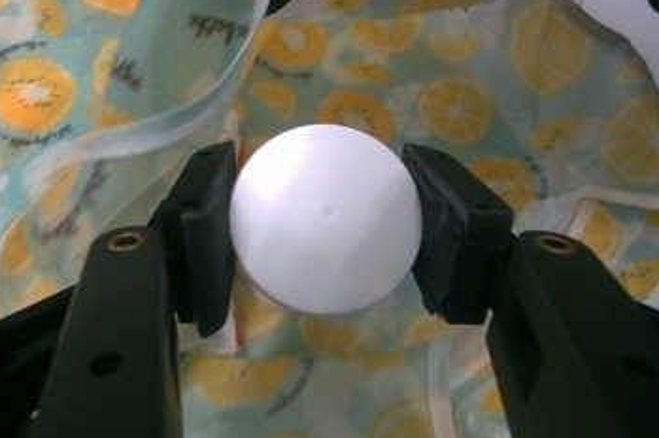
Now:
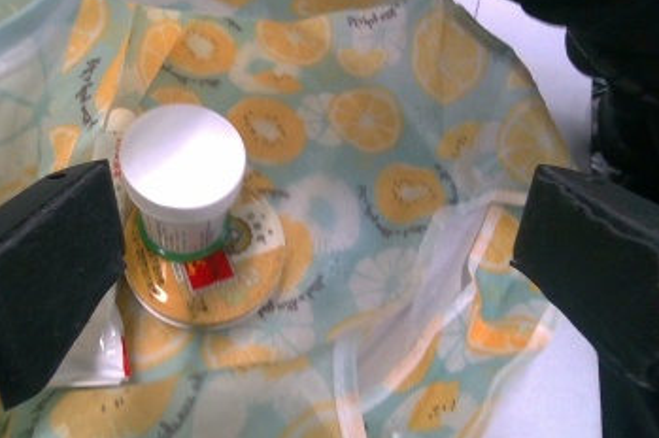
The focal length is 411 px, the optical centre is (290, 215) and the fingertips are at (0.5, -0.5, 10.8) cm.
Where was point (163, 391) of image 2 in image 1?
[279, 369]
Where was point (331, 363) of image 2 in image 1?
[426, 363]
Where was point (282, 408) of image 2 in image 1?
[380, 395]
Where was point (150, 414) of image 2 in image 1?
[269, 385]
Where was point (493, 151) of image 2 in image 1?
[593, 147]
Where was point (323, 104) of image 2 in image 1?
[412, 94]
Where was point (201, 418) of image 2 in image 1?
[311, 394]
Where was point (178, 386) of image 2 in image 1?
[292, 366]
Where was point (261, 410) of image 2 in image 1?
[362, 395]
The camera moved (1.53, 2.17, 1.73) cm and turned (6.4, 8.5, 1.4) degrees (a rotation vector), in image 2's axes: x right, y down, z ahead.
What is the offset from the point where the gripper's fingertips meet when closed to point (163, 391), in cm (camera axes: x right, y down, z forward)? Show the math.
Same point in image 1: (279, 369)
Lens distortion: small
Corrected for the turn = (279, 369) rotated by (-6.4, -8.5, -1.4) degrees = (220, 428)
Disparity in x = 220 - 163 = 57 px
Pixels from centre = 220 - 290 = -70 px
Depth = (focal length · move right - pixels from centre · move ahead) / disparity = (411 · 1.53 - (-70) · 1.73) / 57 = (628.83 - (-121.1)) / 57 = 749.93 / 57 = 13.2 cm
Right of the camera = (x - centre x) · depth / focal length = (163 - 290) · 13.2 / 411 = -4.1 cm
Down from the camera = (y - centre y) · depth / focal length = (391 - 215) · 13.2 / 411 = 5.7 cm
From the fingertips = (right, down, depth) - fingertips = (-4.1, 5.7, 13.2) - (0.5, -0.5, 10.8) = (-4.6, 6.2, 2.4) cm
Between the fingers? no
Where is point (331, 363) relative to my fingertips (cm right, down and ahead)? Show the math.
Same point in image 1: (426, 363)
Lens distortion: small
Corrected for the turn = (426, 363) rotated by (-6.4, -8.5, -1.4) degrees = (370, 408)
Disparity in y = 408 - 363 = 45 px
Pixels from centre = 408 - 215 = 193 px
Depth = (focal length · move down - pixels from centre · move ahead) / disparity = (411 · 2.17 - 193 · 1.73) / 45 = (891.87 - 333.89) / 45 = 557.98 / 45 = 12.4 cm
Right of the camera = (x - centre x) · depth / focal length = (331 - 290) · 12.4 / 411 = 1.2 cm
Down from the camera = (y - centre y) · depth / focal length = (363 - 215) · 12.4 / 411 = 4.5 cm
From the fingertips = (right, down, depth) - fingertips = (1.2, 4.5, 12.4) - (0.5, -0.5, 10.8) = (0.7, 5.0, 1.6) cm
Between the fingers? no
